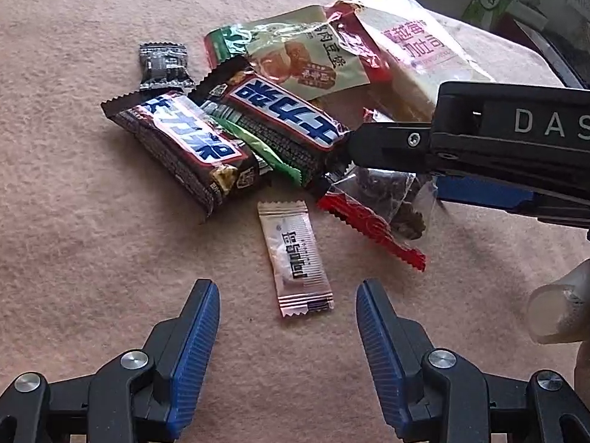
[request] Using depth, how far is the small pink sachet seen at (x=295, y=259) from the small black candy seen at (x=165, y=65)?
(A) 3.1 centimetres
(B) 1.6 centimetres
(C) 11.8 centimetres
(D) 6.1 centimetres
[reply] C
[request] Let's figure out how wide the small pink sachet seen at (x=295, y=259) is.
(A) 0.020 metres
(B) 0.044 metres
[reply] A
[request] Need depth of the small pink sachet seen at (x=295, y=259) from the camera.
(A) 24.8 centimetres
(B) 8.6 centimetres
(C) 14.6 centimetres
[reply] C
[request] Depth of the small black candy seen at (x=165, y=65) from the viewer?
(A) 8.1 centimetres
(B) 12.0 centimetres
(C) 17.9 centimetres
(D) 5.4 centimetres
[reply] C
